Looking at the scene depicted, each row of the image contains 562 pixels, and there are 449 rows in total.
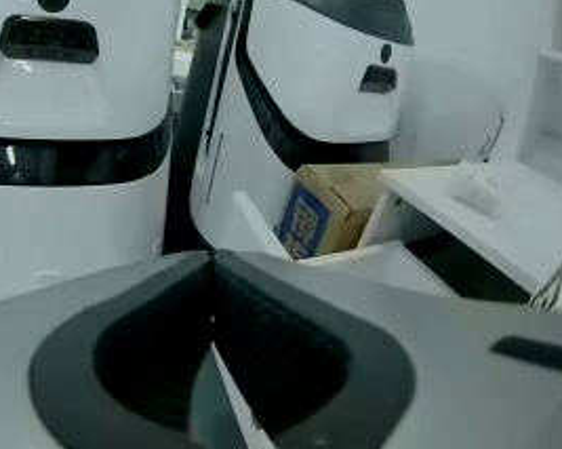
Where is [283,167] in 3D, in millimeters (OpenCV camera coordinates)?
(7, -135, 777)

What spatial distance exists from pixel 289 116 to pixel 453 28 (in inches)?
24.80

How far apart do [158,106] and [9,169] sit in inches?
12.08

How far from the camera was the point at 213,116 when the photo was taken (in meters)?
0.874

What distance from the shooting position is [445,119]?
0.934 m

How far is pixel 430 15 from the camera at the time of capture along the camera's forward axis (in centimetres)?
88.1

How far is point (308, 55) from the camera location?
0.661 metres

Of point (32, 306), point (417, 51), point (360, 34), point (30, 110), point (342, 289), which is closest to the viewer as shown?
point (32, 306)

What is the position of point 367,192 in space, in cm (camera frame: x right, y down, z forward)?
(14.7, -4.9, 55.5)

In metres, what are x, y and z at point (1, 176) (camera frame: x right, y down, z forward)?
(-0.480, -0.047, 0.426)

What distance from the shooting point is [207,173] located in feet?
3.087

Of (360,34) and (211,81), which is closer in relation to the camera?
(360,34)

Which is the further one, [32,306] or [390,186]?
[390,186]

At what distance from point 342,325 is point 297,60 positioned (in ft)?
2.334

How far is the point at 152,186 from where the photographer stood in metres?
0.644

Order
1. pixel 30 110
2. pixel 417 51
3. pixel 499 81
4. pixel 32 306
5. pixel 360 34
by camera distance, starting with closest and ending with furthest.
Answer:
pixel 32 306 < pixel 30 110 < pixel 360 34 < pixel 499 81 < pixel 417 51

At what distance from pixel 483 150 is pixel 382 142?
0.289m

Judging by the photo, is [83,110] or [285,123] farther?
[285,123]

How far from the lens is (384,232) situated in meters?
0.534

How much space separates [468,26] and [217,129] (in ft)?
2.694

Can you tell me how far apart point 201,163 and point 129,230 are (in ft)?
1.232

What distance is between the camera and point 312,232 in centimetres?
57.9

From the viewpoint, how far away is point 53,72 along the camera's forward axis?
389 millimetres
